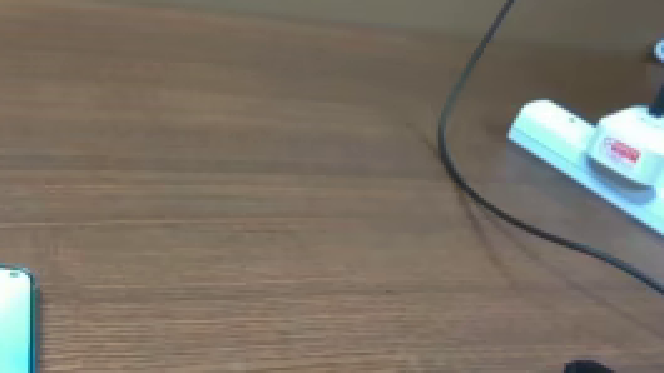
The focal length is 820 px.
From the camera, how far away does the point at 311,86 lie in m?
0.596

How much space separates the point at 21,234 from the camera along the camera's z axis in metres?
0.364

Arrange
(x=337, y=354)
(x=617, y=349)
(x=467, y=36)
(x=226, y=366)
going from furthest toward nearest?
(x=467, y=36), (x=617, y=349), (x=337, y=354), (x=226, y=366)

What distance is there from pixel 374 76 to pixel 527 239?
0.641 ft

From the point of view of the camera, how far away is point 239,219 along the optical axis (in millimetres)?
433

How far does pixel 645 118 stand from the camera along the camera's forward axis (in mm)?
576

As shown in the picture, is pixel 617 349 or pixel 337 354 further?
pixel 617 349

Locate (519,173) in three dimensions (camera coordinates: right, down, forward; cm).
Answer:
(12.2, -1.0, 58.4)

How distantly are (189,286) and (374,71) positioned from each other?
1.085 feet

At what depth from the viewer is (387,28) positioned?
2.451ft

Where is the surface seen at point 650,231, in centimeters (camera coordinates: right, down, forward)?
(19.8, 2.7, 57.4)

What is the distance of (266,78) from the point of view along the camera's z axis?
585 millimetres

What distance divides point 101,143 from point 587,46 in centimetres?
58.5

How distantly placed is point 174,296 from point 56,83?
191mm

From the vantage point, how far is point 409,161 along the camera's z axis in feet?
1.807

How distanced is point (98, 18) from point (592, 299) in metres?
0.374

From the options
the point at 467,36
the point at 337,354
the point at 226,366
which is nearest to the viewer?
the point at 226,366

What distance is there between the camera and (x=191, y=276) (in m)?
0.382

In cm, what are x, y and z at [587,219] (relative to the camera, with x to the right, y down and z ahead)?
(15.8, 1.9, 56.2)

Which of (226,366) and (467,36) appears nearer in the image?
(226,366)

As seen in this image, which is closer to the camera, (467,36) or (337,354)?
(337,354)

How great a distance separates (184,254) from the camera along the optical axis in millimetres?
394

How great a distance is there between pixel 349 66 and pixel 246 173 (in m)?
0.208
